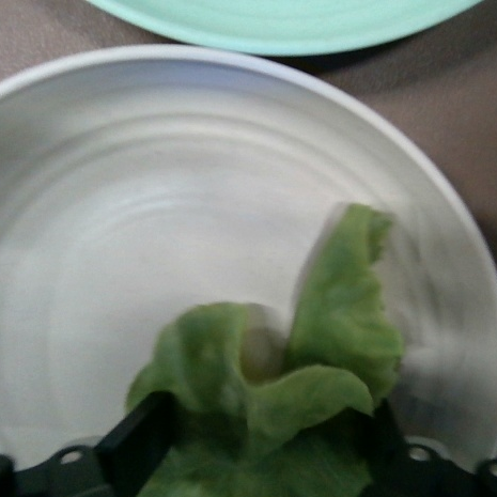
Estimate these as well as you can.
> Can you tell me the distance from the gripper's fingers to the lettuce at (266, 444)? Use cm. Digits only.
4.1
